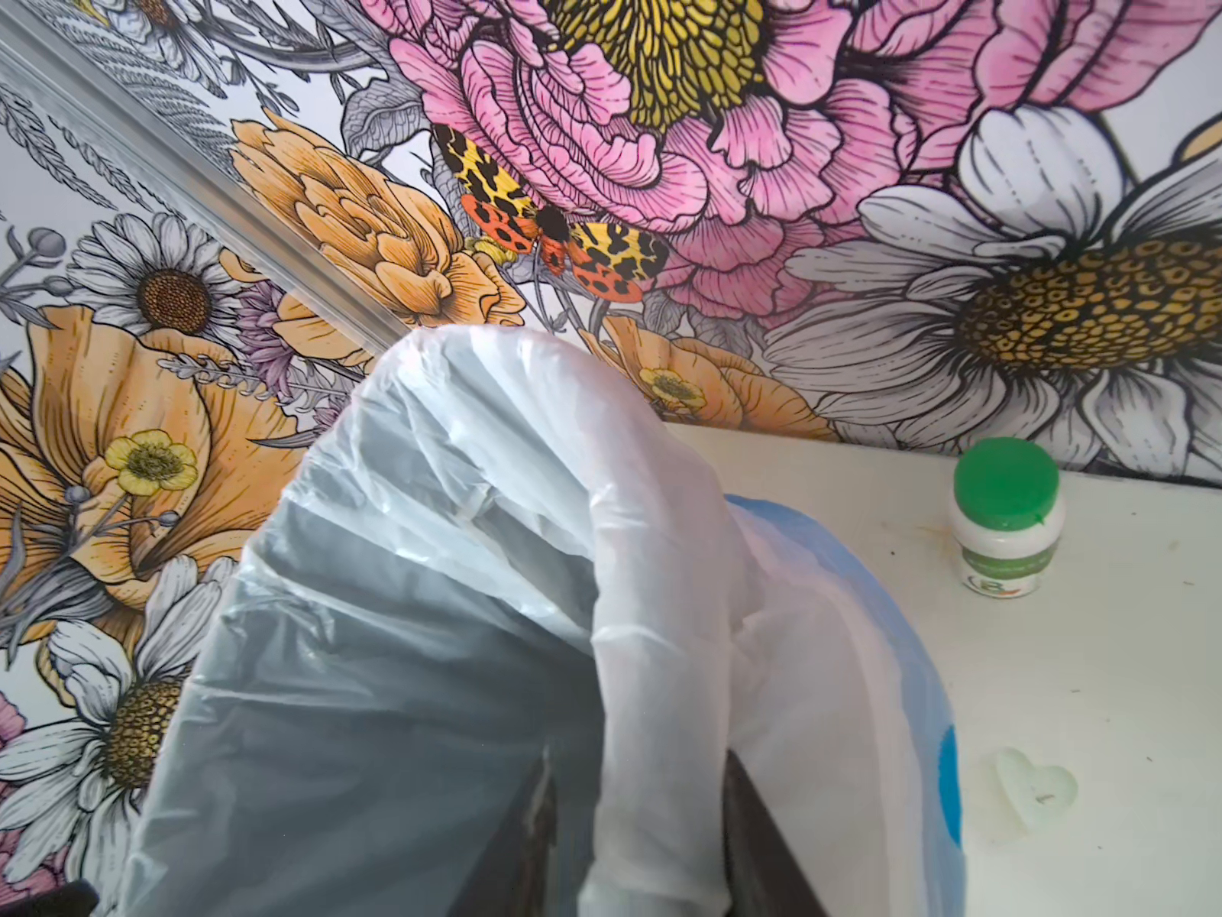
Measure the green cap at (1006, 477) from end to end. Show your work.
Real span ≈ 4.1 cm
Edge pixels: (1006, 438), (1006, 530)
Span in the image = 530 − 438 = 92 px
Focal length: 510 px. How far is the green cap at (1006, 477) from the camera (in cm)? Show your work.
Depth = focal length × real span / span in the image = 510 × 4.1 / 92 = 22.7 cm
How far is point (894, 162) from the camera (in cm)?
21.1
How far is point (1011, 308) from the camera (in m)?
0.248
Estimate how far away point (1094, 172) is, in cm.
18.5
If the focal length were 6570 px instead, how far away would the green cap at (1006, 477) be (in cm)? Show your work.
Depth = focal length × real span / span in the image = 6570 × 4.1 / 92 = 292.8 cm
